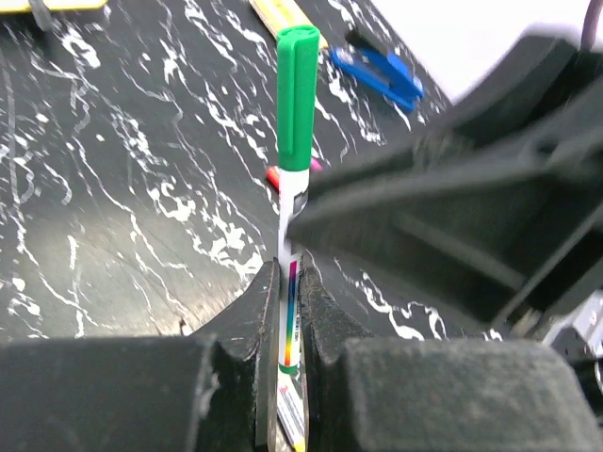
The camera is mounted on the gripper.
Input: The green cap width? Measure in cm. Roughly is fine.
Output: Somewhere near 1 centimeter.
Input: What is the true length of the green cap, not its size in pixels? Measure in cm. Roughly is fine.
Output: Probably 4 centimeters.
